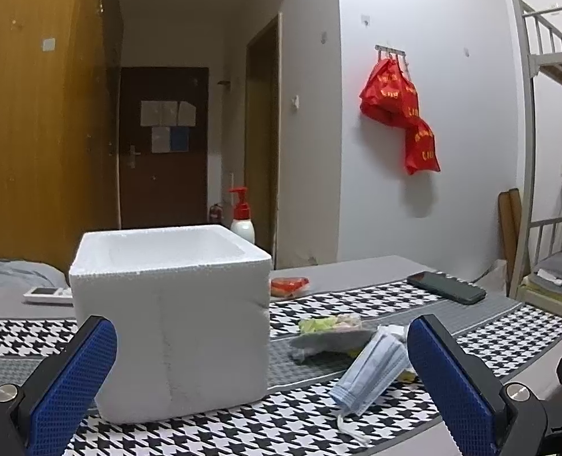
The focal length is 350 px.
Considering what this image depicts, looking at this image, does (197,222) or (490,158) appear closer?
(490,158)

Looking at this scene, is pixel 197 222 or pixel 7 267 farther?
pixel 197 222

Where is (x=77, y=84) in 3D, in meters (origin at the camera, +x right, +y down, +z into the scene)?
(-1.032, -0.730, 1.468)

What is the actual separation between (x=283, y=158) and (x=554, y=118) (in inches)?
78.34

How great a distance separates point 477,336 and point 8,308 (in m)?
0.784

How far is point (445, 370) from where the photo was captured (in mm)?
87

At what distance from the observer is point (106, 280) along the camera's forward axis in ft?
0.814

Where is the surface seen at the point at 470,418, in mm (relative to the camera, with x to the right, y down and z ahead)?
(49, 49, 71)

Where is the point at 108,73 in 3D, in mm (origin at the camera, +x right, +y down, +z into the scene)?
(-1480, -1332, 2553)

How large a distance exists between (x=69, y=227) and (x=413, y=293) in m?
1.481

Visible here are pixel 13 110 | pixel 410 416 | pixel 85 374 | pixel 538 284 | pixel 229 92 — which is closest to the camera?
pixel 85 374

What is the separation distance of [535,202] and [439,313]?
2237mm

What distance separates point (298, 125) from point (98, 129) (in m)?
1.489

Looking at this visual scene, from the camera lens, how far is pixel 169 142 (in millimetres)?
3811

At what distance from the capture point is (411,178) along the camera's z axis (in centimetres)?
180.4

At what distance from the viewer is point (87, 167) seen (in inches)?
74.36

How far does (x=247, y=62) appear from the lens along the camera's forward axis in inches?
114.08

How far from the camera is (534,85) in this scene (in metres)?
1.913

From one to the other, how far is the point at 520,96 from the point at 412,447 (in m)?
2.755

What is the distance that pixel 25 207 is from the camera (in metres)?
1.246

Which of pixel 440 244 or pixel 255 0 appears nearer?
pixel 440 244

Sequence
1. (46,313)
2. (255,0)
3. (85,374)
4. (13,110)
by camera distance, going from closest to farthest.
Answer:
(85,374)
(46,313)
(13,110)
(255,0)

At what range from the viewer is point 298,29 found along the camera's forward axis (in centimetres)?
193.9
